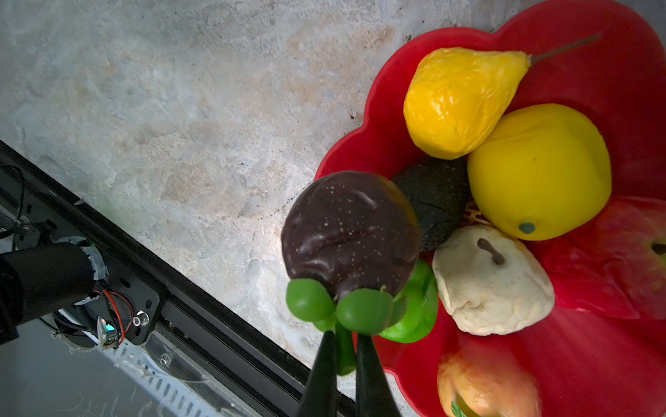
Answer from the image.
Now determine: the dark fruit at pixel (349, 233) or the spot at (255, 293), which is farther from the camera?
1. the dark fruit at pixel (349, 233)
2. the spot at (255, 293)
2
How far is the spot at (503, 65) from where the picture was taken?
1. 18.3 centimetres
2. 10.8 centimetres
2
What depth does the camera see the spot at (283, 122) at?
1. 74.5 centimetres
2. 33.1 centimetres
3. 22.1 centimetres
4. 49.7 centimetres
3
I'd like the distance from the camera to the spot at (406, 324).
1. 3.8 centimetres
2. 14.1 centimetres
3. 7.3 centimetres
2
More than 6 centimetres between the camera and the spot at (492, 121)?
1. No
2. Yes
2
